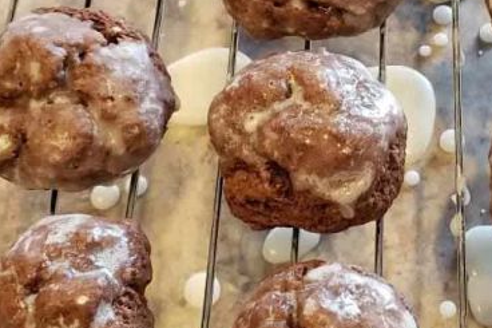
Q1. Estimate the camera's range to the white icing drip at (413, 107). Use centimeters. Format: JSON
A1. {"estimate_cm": 42.3}

